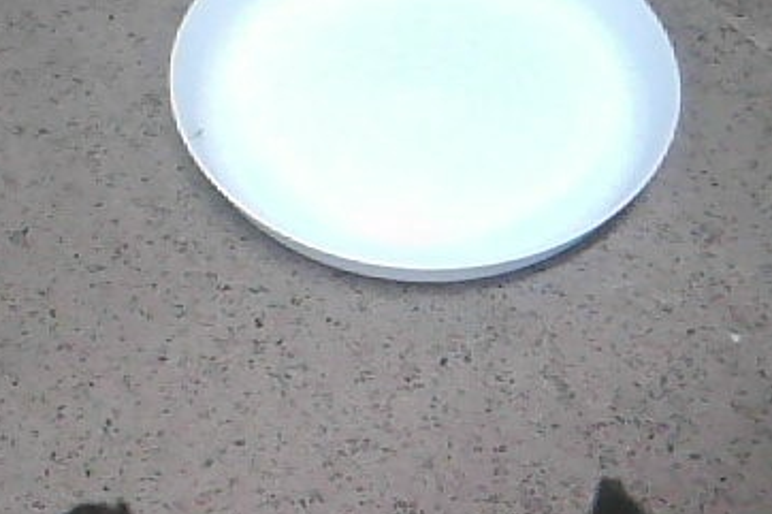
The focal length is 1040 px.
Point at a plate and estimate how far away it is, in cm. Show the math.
Pixel: (427, 92)
Opposite edges: (171, 93), (679, 93)
Size in the image = 679 - 171 = 508 px
True size ~ 18.1 cm
Distance from the camera = focal length * true size / size in the image = 1040 * 18.1 / 508 = 37.1 cm
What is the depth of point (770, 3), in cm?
43.0
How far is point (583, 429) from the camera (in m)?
0.323
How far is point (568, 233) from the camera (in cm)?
35.0
